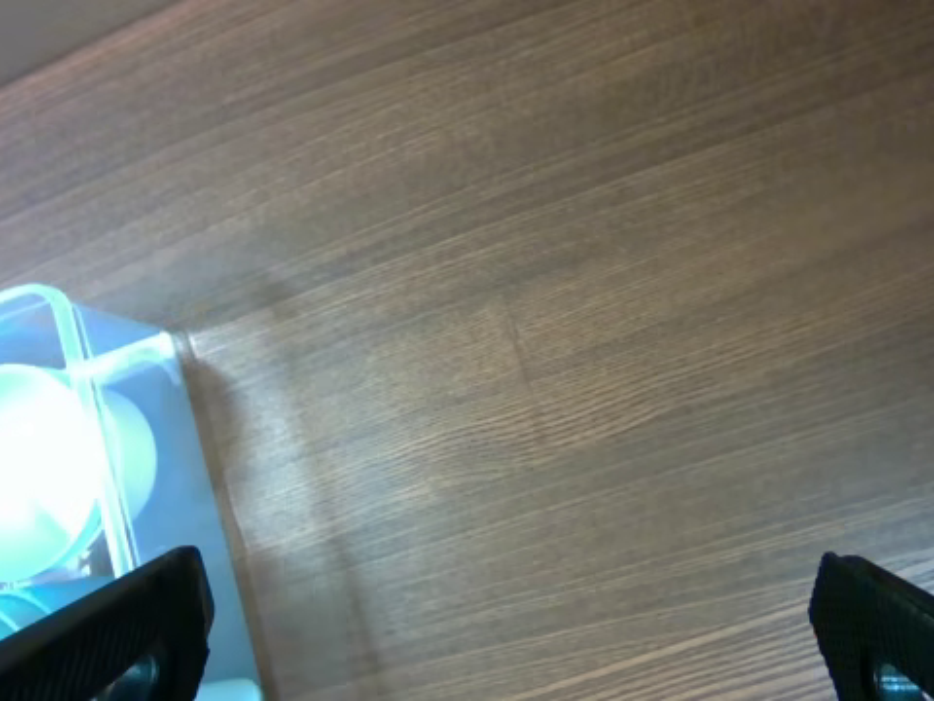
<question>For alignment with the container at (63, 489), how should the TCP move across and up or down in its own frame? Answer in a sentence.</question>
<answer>Aligning the claw with the container at (63, 489) in the gripper's frame takes 29.2 cm left and 17.1 cm down.</answer>
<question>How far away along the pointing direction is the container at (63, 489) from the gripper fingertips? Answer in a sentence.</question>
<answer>Along the tool axis, the container at (63, 489) sits beyond the tool tip by 24.5 cm.</answer>
